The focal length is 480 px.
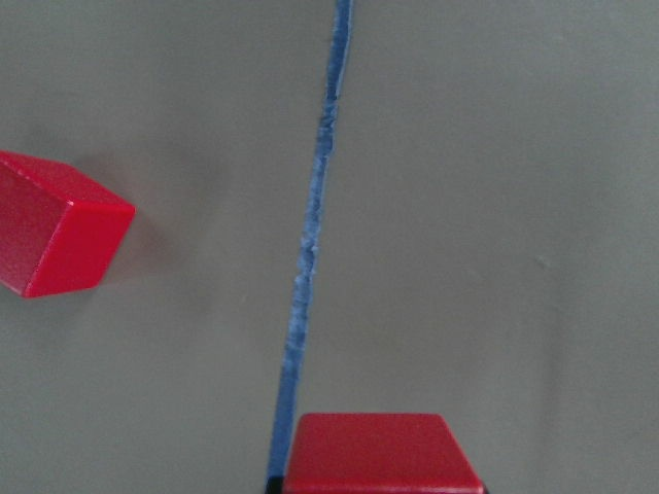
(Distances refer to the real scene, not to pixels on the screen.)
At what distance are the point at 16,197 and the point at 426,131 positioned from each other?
184mm

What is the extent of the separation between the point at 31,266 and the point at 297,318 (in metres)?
0.119

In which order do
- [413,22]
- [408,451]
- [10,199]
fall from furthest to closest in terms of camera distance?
[413,22], [10,199], [408,451]

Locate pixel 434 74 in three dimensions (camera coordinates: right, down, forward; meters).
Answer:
(0.049, -0.081, 0.225)

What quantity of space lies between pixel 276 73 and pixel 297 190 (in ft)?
0.195

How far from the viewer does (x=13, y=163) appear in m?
0.204

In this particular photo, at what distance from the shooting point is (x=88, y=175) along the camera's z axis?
25.4cm

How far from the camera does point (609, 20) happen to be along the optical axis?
21.2cm

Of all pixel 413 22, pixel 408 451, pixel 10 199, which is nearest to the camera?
pixel 408 451

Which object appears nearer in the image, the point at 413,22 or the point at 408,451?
the point at 408,451

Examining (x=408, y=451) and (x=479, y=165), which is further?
(x=479, y=165)

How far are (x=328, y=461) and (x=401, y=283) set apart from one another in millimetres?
115

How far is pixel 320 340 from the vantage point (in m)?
0.234

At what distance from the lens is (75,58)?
25.4 centimetres

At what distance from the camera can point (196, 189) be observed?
0.801 ft

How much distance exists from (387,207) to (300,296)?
0.061 meters

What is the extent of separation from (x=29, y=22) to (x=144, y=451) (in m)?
0.240

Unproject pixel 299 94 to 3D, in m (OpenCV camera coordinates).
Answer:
(-0.016, -0.075, 0.235)

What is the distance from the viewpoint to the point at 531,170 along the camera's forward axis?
21.9 centimetres

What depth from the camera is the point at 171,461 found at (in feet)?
0.810

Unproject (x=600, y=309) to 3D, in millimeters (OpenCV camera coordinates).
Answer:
(122, 29, 215)

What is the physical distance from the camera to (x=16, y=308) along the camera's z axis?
0.859 feet

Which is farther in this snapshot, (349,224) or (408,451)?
(349,224)
